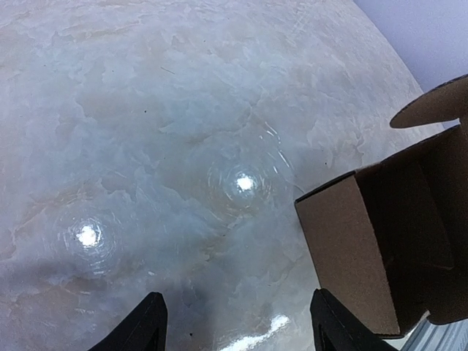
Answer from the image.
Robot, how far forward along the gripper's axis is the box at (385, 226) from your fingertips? 11.4 cm
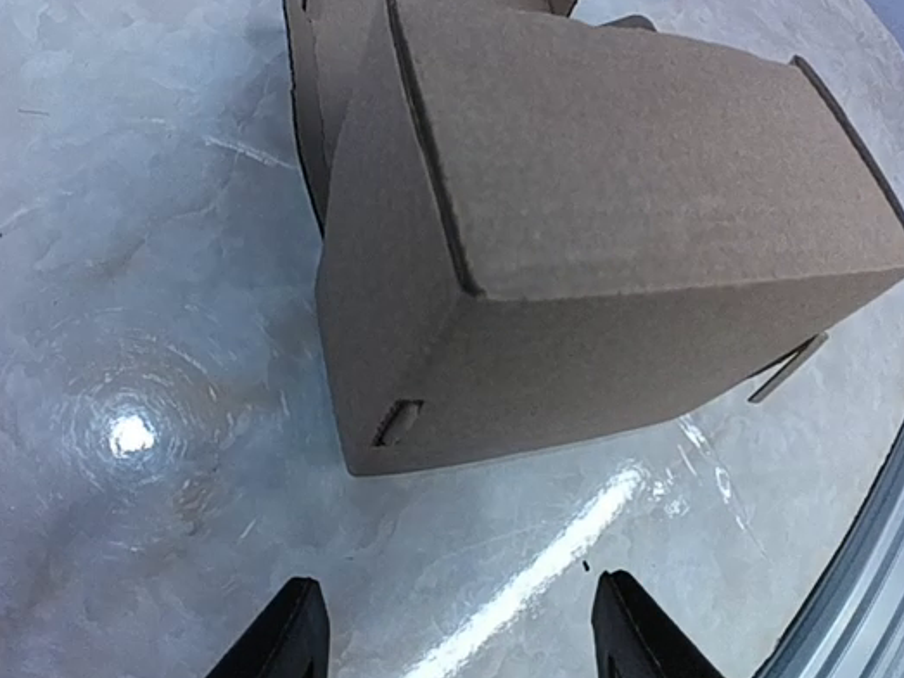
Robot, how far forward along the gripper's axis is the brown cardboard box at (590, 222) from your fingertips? 1.7 cm
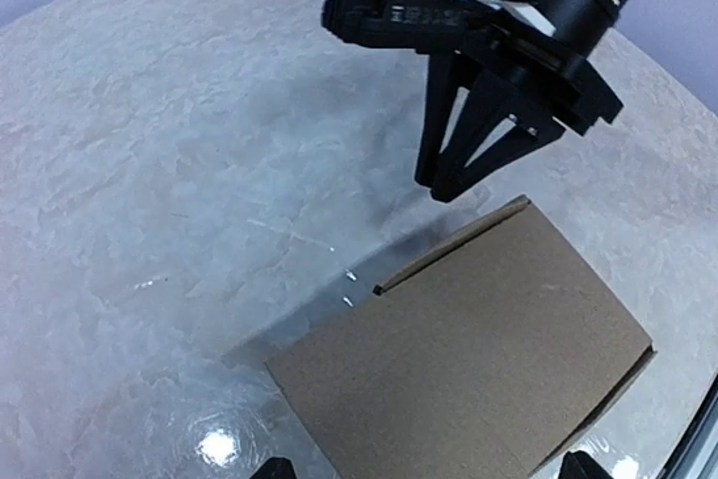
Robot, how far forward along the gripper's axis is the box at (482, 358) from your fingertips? 9.3 cm
